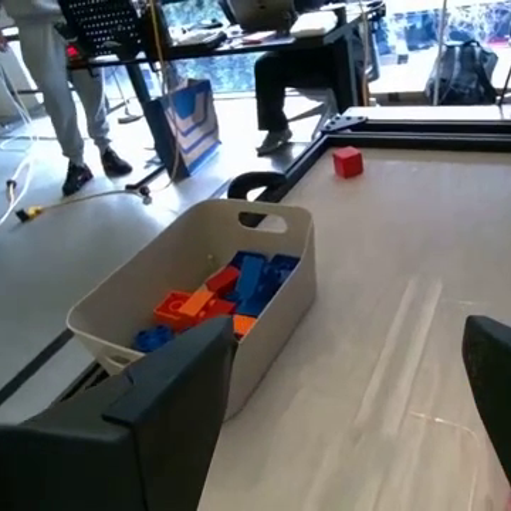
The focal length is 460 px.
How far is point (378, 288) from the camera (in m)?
0.439
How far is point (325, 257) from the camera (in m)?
0.494
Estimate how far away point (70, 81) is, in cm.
270.1
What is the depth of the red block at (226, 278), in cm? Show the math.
Actual size ≈ 3.2 cm
Edges: (210, 290), (239, 271)
Size in the image = √((239 - 210)² + (290 - 271)²) = 35 px
Distance = focal length · actual size / size in the image = 460 · 3.2 / 35 = 42.1 cm
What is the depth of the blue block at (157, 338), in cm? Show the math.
Actual size ≈ 3.6 cm
Edges: (133, 345), (172, 334)
Size in the image = √((172 - 133)² + (345 - 334)²) = 41 px
Distance = focal length · actual size / size in the image = 460 · 3.6 / 41 = 40.4 cm
